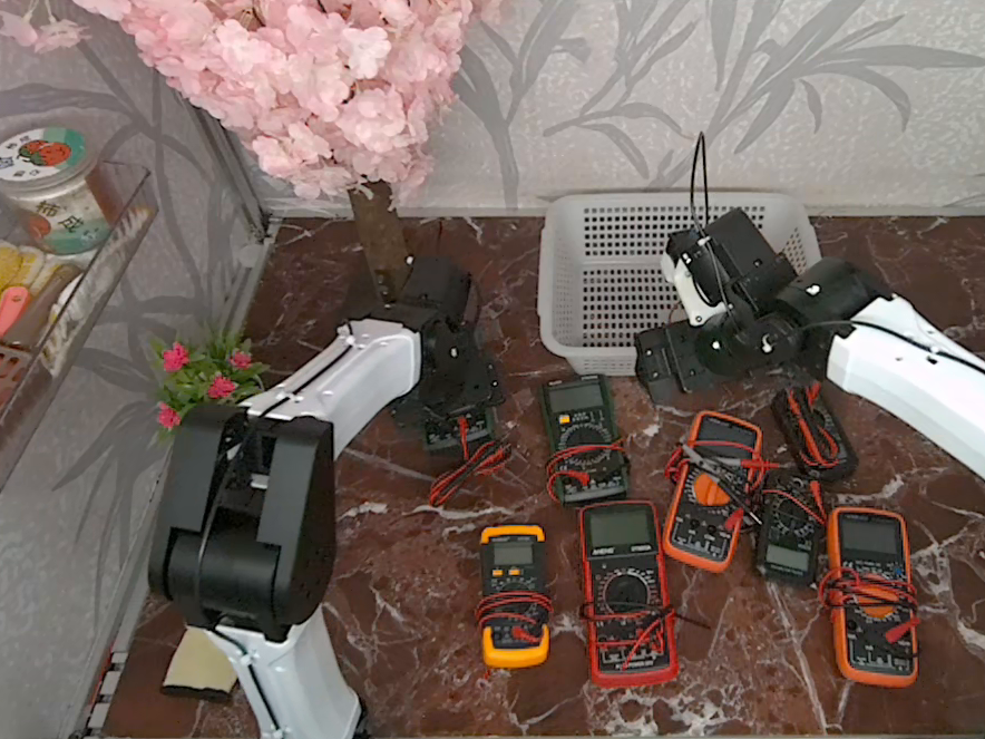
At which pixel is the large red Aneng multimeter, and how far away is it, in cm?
(632, 631), 80.8 cm
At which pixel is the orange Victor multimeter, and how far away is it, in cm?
(720, 457), 91.6 cm
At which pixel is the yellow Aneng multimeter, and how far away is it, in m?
(513, 601), 0.827 m
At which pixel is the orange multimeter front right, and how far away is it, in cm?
(870, 590), 83.8 cm
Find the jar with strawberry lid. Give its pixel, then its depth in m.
(48, 174), 0.704 m
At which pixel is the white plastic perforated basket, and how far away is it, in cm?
(600, 285), 114.7 cm
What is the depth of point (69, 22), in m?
0.627
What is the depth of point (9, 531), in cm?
77.7
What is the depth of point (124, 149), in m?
0.961
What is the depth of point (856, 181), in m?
1.247
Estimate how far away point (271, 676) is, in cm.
55.1
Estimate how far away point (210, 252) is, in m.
1.153
